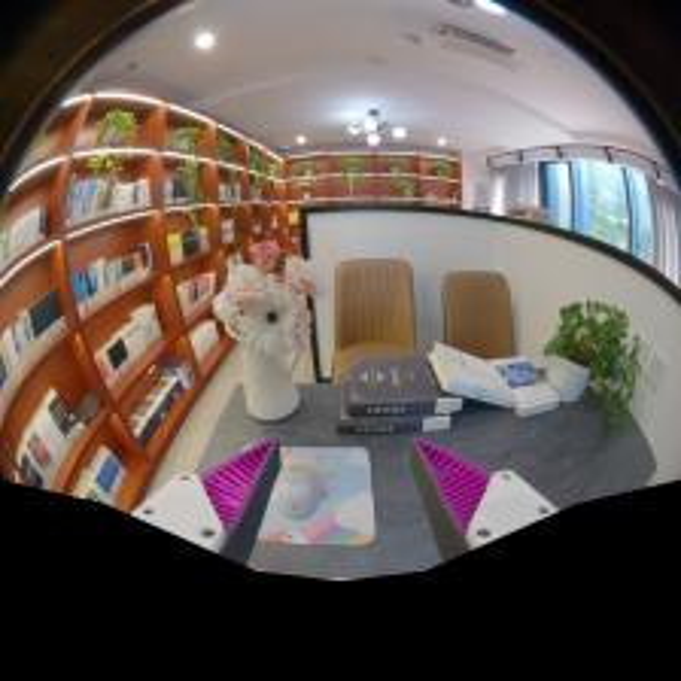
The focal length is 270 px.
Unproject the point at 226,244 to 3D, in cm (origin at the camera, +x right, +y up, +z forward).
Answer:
(-116.2, 96.3, 240.1)

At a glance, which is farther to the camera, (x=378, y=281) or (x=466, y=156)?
(x=466, y=156)

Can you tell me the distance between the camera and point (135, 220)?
1.167 metres

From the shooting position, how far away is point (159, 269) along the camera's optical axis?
139.5cm

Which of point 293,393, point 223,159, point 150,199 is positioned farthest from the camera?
point 223,159

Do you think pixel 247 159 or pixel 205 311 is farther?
pixel 247 159

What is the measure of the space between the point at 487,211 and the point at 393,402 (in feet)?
4.553

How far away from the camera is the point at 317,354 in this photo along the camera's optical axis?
170.7cm

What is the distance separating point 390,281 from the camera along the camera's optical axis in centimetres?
132.0

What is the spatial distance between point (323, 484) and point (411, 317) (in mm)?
1062

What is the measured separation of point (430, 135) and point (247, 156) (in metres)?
2.488

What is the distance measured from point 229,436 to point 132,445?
114.4cm

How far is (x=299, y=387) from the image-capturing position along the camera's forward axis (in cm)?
65.9

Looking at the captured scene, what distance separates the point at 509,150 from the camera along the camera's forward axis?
2515 mm

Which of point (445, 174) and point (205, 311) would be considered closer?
point (205, 311)

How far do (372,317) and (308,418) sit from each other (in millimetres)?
893

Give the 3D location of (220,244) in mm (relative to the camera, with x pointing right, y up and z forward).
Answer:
(-1074, 845, 2088)

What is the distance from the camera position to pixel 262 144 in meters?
2.800

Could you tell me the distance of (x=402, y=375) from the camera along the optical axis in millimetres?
574

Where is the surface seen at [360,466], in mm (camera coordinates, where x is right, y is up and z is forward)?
(35, -230, 444)

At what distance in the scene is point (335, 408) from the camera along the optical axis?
1.931 feet

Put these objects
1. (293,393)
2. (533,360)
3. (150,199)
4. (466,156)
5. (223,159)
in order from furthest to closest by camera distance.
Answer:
(466,156) > (223,159) > (150,199) > (533,360) > (293,393)

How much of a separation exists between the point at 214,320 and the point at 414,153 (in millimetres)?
4008
